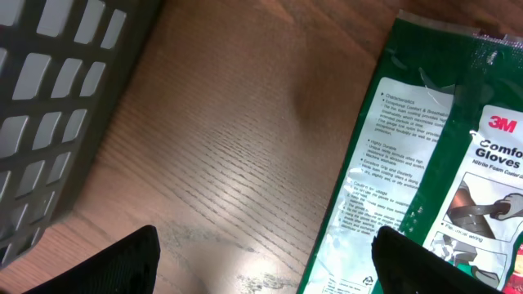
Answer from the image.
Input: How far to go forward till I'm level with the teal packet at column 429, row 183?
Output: 8.7 cm or so.
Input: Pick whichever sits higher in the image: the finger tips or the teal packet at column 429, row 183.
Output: In the image, the teal packet at column 429, row 183 appears higher than the finger tips.
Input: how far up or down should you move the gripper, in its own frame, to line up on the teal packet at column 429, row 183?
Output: You'd move 3.3 cm down.
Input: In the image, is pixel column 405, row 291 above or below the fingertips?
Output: In the image, pixel column 405, row 291 is below the fingertips.
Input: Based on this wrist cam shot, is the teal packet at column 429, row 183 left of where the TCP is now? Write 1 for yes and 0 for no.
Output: 0
